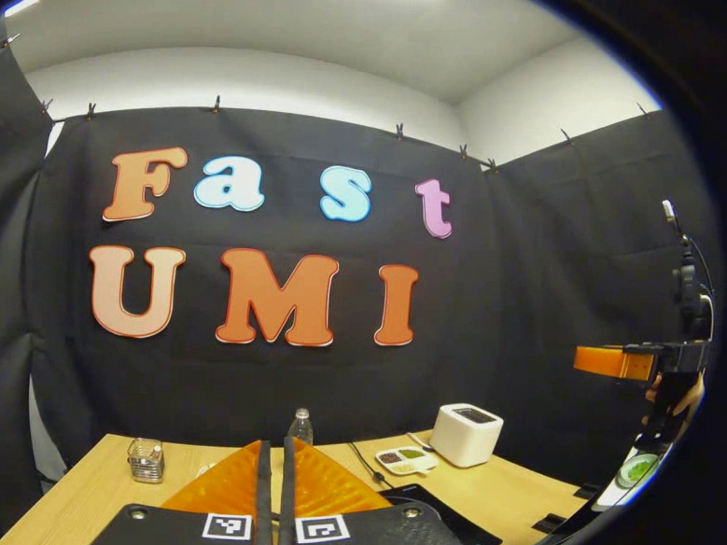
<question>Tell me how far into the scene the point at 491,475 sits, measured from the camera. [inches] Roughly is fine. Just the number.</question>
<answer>20</answer>
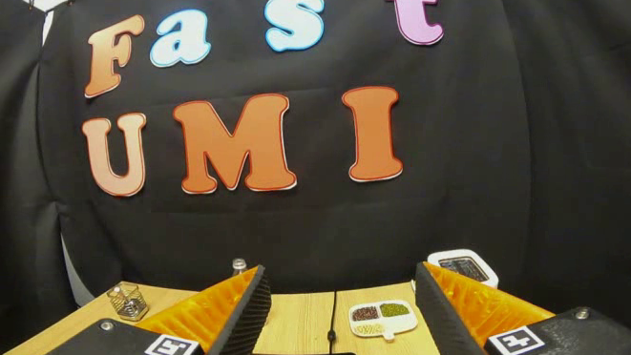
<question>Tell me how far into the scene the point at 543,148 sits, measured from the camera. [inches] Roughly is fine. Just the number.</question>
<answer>30</answer>
